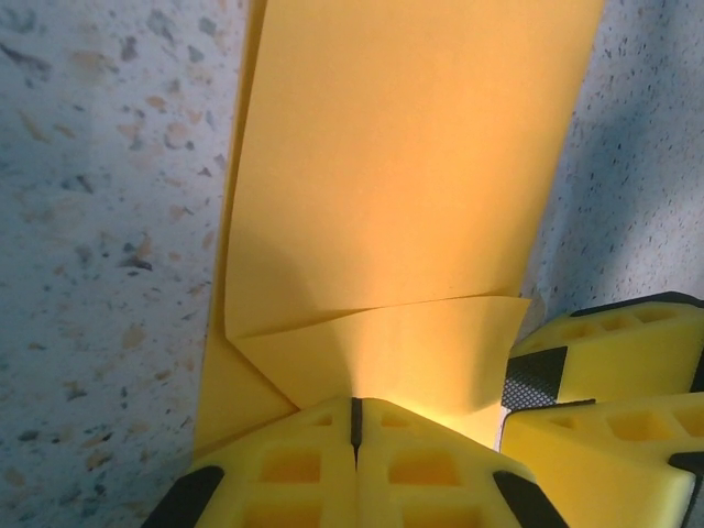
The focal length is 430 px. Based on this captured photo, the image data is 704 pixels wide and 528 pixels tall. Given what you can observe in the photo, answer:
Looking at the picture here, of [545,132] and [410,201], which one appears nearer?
[410,201]

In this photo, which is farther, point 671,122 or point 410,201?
point 671,122

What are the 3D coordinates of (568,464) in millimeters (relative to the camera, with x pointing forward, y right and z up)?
(95, 49, -45)

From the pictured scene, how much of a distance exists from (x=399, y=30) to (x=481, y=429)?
12.0 cm

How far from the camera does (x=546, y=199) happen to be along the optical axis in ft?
0.422

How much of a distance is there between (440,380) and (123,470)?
3.11 inches

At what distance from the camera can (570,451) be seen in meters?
0.094

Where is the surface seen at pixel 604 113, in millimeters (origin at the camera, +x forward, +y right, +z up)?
(138, 82, 49)

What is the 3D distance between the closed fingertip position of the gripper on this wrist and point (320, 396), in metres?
0.011

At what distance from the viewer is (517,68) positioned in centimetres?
10.1

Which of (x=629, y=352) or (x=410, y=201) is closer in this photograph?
(x=410, y=201)

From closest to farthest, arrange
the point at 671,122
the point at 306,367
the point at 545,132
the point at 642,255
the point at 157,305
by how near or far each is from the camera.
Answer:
1. the point at 157,305
2. the point at 306,367
3. the point at 545,132
4. the point at 671,122
5. the point at 642,255

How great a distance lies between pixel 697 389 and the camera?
0.415ft

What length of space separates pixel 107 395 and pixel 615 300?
0.696 feet

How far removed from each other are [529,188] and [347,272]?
67mm

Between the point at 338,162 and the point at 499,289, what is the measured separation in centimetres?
7.2

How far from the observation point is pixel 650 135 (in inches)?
6.72

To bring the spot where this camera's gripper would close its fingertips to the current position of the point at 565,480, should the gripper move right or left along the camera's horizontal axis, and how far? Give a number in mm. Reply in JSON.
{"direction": "right", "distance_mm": 47}

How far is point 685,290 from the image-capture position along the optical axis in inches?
11.74

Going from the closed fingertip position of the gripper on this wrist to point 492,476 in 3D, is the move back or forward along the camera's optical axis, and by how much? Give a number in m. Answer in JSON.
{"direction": "back", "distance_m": 0.034}

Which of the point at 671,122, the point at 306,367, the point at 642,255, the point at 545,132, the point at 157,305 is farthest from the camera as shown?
the point at 642,255

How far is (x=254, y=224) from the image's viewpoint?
0.068 m

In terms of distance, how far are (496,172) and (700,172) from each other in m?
0.206

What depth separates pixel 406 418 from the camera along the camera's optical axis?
7.9cm

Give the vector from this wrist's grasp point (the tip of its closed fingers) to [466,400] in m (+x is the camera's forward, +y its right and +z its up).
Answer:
(0.036, 0.033, -0.007)

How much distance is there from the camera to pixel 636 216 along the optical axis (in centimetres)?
18.7

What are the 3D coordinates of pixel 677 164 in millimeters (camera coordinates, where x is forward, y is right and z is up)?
(204, 157, 48)
